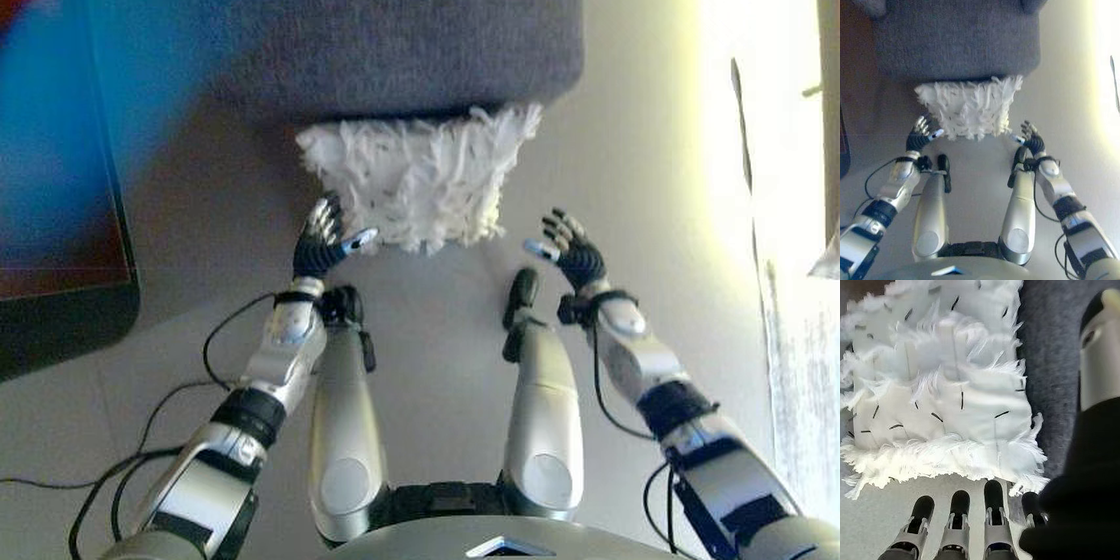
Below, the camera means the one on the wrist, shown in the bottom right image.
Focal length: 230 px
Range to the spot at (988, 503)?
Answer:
14.1 centimetres
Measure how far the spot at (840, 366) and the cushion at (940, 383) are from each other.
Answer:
29.0 centimetres
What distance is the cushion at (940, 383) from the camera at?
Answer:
34.6 centimetres
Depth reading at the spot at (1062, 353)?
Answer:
38.4 centimetres
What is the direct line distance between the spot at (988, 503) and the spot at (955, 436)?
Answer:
20.9 centimetres
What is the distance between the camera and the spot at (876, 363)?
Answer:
39.7 centimetres
